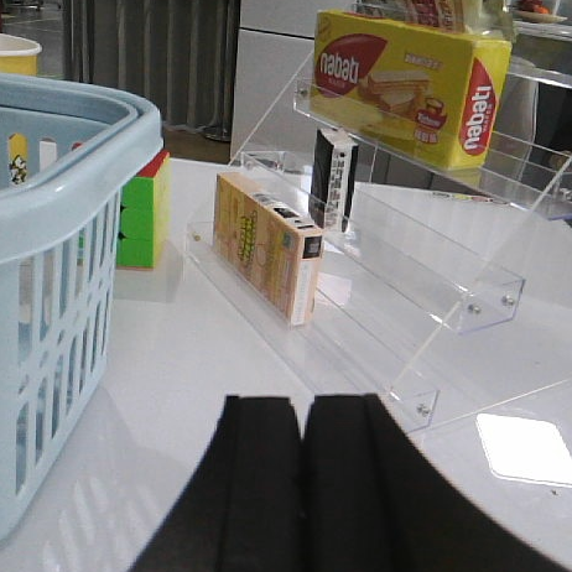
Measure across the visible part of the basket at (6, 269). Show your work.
Physical span ≈ 23.7 cm
Opposite edges: (30, 77), (30, 499)
Apparent span = 499 − 77 = 422 px
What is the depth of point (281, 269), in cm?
49.3
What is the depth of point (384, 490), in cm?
8.5
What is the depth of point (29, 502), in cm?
30.1
